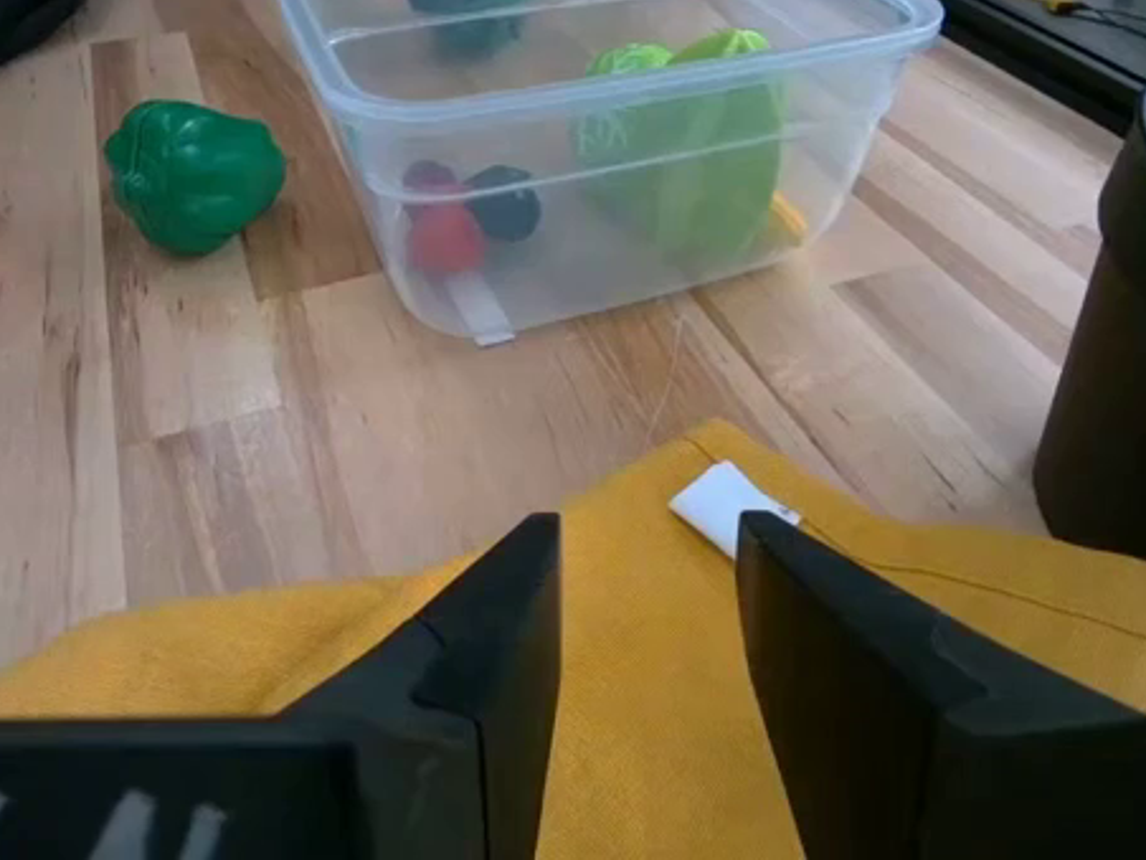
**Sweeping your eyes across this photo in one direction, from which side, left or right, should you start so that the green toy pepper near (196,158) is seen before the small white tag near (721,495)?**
left

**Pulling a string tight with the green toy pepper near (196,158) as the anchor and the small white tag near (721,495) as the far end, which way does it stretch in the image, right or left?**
right

